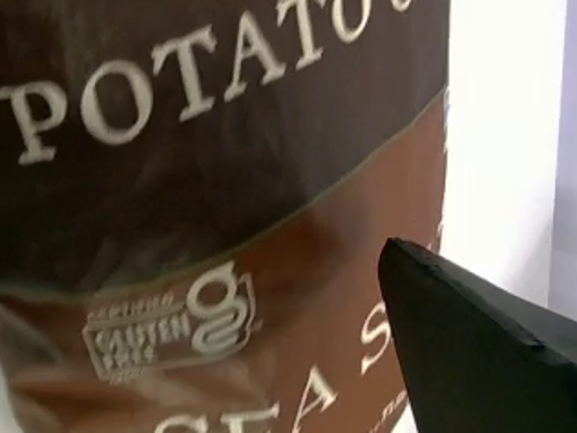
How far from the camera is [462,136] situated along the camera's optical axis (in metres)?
0.369

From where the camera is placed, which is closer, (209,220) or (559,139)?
(209,220)

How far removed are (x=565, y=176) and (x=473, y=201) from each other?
0.178m

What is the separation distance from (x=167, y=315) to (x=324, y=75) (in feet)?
0.178

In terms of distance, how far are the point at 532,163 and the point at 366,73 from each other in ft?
1.190

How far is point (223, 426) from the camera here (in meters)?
0.152

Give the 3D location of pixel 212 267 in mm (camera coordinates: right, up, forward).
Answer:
(-14, -9, 131)

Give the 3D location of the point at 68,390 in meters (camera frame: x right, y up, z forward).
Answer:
(-0.044, -0.035, 0.140)

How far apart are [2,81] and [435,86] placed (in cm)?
11.1

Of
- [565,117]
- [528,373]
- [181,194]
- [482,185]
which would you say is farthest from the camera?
[565,117]

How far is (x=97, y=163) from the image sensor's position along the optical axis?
11.2 centimetres

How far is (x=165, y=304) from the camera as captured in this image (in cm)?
13.0

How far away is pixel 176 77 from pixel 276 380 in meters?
0.072

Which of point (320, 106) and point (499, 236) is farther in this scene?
point (499, 236)

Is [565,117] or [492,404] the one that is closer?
[492,404]

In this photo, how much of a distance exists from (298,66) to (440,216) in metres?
0.091

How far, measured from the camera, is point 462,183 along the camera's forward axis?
0.389 meters

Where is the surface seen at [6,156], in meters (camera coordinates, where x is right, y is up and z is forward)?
(-0.045, 0.009, 0.108)

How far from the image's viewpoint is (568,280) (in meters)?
0.634

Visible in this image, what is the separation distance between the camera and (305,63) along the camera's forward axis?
13.2 cm

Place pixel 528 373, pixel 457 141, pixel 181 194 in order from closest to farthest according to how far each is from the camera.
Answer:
pixel 528 373 → pixel 181 194 → pixel 457 141

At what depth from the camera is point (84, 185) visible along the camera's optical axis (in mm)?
113

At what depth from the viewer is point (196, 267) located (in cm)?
12.9
